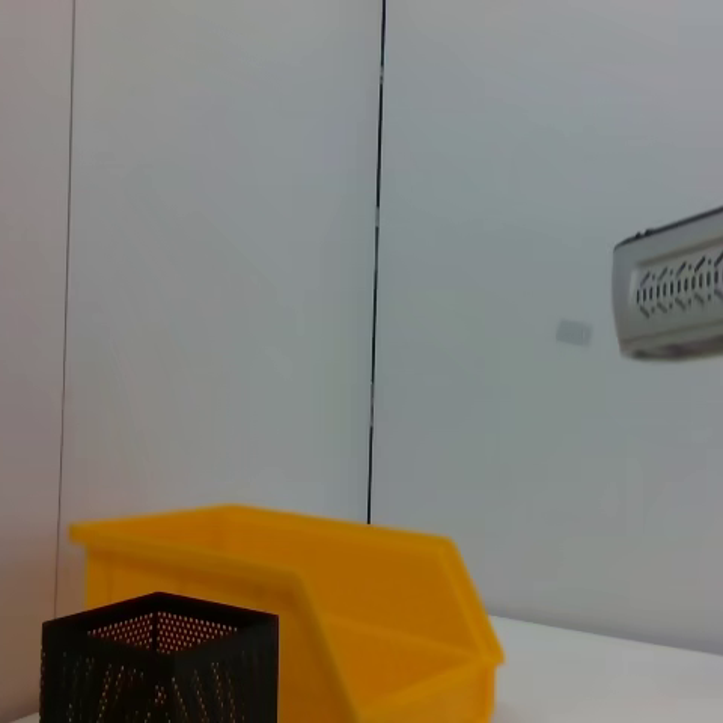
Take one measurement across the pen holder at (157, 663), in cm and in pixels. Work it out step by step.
Physical size ≈ 9.6 cm
Edges: (41, 657), (279, 657)
Size in pixels = 279 - 41 = 238 px
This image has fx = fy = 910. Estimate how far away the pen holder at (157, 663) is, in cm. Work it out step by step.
Depth = focal length * physical size / size in pixels = 910 * 9.6 / 238 = 36.7 cm
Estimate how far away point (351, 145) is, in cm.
89.3
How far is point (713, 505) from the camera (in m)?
0.760
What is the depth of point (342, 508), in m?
0.889
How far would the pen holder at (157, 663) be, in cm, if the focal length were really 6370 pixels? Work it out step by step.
Depth = focal length * physical size / size in pixels = 6370 * 9.6 / 238 = 256.9 cm
